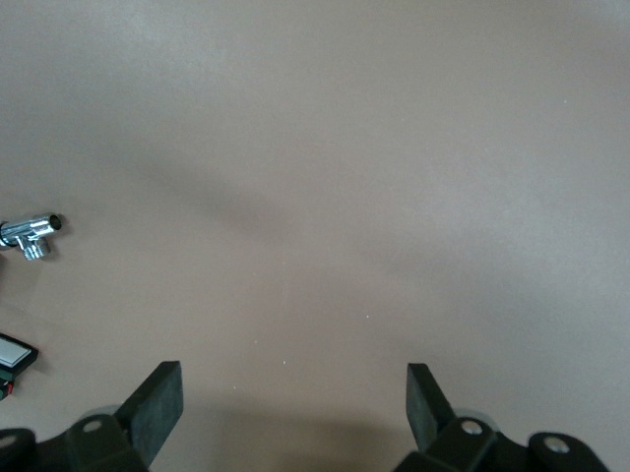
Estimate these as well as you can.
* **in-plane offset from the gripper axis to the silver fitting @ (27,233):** left by 24.9 cm, up by 5.3 cm
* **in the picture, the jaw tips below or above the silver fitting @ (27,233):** below
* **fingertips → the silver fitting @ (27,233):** 31.0 cm
